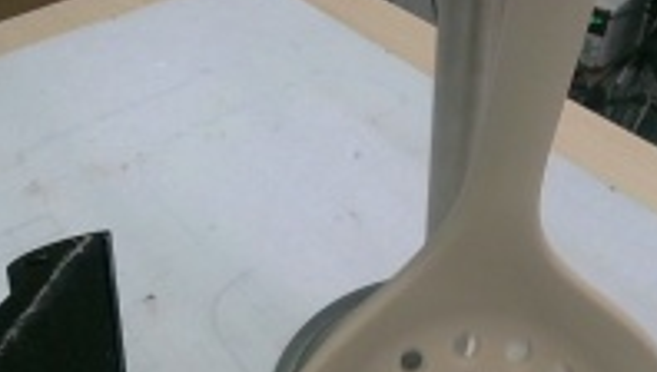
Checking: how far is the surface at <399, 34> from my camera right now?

That's 23.0 inches.

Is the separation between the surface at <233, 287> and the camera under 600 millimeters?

Yes.

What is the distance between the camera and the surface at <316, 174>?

Depth: 17.0 inches.

